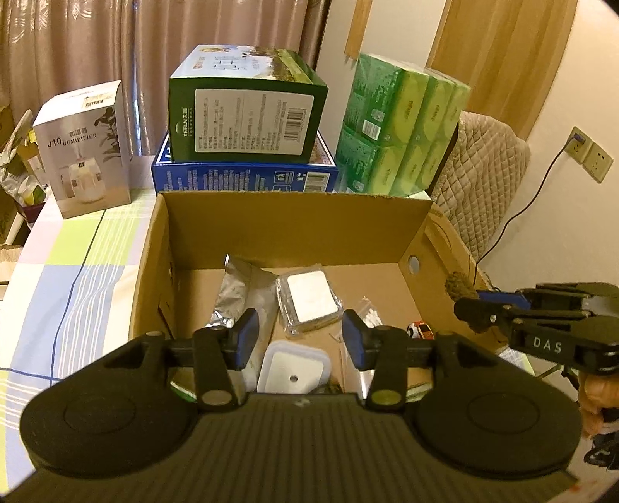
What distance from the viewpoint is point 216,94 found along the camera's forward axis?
305 mm

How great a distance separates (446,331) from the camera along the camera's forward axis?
1.046 ft

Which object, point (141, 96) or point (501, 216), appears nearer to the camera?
point (501, 216)

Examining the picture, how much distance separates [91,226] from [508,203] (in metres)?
1.11

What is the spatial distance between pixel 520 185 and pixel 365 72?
73.9cm

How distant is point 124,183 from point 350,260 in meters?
0.37

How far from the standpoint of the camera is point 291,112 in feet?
1.13

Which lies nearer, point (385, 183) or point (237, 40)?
point (385, 183)

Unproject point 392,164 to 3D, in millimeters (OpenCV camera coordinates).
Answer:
(157, -140, 472)

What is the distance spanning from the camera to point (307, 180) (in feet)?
1.42

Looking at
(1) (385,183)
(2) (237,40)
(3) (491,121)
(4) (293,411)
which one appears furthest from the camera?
(2) (237,40)

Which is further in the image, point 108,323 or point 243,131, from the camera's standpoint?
point 243,131

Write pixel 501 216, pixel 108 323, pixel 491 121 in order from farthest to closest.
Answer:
1. pixel 501 216
2. pixel 491 121
3. pixel 108 323

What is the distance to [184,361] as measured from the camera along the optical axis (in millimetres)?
88

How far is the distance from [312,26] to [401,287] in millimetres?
1192

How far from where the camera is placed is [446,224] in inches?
12.76

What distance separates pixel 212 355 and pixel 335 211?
264 mm

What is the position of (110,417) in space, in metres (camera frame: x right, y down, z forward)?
(-0.042, 0.038, 0.044)

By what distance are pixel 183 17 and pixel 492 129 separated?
1233 mm

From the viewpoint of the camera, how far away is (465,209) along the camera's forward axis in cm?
75.5

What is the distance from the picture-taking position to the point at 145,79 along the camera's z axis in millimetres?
1004

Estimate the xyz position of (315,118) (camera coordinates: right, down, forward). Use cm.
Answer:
(1.8, -16.9, 35.9)

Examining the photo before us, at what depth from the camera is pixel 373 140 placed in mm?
418
